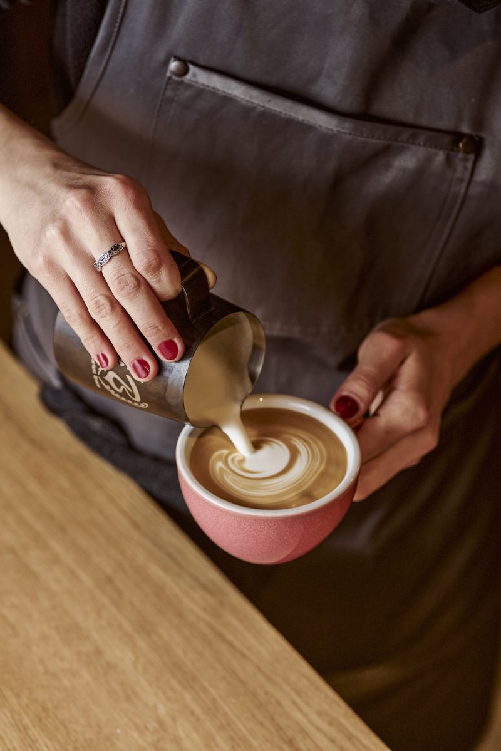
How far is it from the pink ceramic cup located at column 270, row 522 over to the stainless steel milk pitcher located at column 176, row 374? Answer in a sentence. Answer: The distance separating the pink ceramic cup located at column 270, row 522 and the stainless steel milk pitcher located at column 176, row 374 is roughly 9.7 centimeters.
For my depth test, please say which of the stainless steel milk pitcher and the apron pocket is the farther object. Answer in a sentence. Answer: Of the stainless steel milk pitcher and the apron pocket, the camera is farther from the apron pocket.
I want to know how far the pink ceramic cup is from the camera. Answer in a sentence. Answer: The pink ceramic cup sits 58.8 centimeters from the camera.
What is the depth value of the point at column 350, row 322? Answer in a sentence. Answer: The point at column 350, row 322 is at a depth of 77.6 centimeters.
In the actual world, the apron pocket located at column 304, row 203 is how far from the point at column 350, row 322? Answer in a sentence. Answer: The point at column 350, row 322 lies at a distance from the apron pocket located at column 304, row 203 of about 9.7 centimeters.
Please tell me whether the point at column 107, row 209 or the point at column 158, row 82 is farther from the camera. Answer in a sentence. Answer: Given the point at column 107, row 209 and the point at column 158, row 82, the farther one from the lens is the point at column 158, row 82.
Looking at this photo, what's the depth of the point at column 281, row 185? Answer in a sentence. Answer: The point at column 281, row 185 is at a depth of 72.7 centimeters.
